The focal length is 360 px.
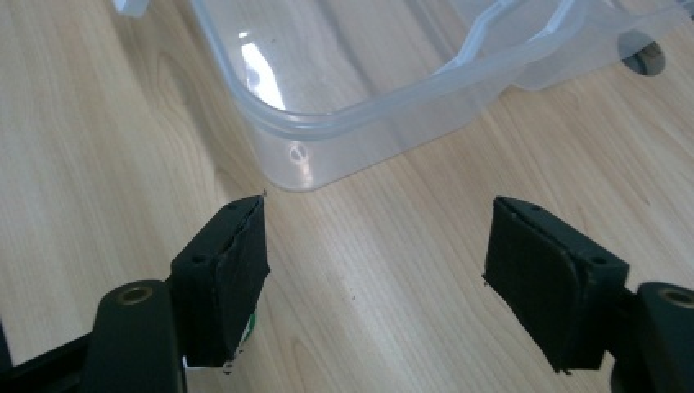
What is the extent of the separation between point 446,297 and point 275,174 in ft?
0.445

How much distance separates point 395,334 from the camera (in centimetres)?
21.6

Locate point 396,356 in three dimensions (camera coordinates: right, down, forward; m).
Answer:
(0.030, 0.096, 0.213)

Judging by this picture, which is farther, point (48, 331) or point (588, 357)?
point (48, 331)

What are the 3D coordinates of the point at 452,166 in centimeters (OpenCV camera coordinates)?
(7.7, -2.2, 25.8)

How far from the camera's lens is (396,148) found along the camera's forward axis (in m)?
0.249

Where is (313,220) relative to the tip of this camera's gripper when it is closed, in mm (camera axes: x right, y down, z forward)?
(-30, 9, 118)

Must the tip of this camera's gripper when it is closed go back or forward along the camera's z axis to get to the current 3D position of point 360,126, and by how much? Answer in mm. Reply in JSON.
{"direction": "forward", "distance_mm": 38}

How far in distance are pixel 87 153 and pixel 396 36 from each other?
0.236m

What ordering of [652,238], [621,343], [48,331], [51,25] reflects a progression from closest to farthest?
[621,343]
[48,331]
[51,25]
[652,238]

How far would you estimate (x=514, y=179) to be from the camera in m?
0.263

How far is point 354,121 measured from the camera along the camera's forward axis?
5.81 inches

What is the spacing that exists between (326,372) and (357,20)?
0.256m

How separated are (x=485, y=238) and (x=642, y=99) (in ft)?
0.681

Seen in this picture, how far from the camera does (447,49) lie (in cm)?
29.0

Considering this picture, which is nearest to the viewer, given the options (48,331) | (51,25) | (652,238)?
(48,331)

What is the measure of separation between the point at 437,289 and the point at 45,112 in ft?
0.903

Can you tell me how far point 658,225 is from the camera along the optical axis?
271mm

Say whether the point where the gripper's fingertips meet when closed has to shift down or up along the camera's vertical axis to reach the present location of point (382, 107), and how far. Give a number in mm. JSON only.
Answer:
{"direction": "up", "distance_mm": 44}

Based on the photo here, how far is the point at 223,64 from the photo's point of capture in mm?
140

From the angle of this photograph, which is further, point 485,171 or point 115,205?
point 485,171

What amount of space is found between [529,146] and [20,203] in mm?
341

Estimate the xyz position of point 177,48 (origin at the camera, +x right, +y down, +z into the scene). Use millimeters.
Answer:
(-120, -105, 252)

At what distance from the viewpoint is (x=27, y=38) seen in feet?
0.780

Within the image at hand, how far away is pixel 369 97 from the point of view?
0.866 ft

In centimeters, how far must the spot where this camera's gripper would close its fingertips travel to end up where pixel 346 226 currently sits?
12.1

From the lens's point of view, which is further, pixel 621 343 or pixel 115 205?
pixel 115 205
